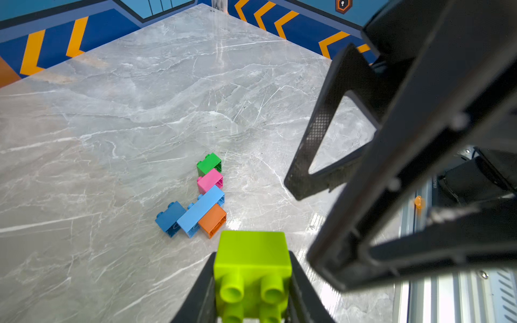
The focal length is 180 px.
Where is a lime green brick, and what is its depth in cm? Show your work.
Pixel: (252, 266)
Edge pixels: (214, 276), (290, 276)
Apparent size = 290 - 214 = 76 px
Actual size ≈ 3.1 cm
Distance from the camera = focal length · actual size / apparent size = 180 · 3.1 / 76 = 7.3 cm
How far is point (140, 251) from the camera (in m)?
0.225
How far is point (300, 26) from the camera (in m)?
0.580
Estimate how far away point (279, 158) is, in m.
0.325
